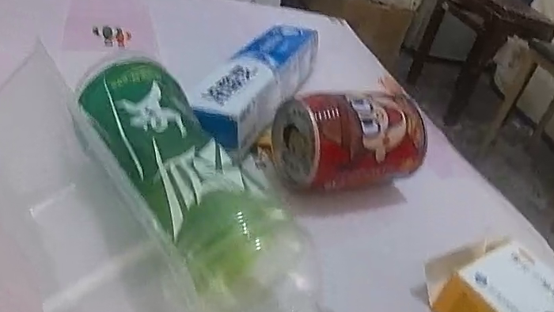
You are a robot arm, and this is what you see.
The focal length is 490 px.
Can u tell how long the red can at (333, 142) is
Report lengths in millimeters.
I'd put the red can at (333, 142) at 105 mm.
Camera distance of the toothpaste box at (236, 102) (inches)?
The toothpaste box at (236, 102) sits about 12.4 in away.
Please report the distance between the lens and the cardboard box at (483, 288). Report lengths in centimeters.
It's 26.2 cm away.
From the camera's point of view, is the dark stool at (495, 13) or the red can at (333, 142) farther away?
That's the dark stool.
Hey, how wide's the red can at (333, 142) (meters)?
roughly 0.061 m
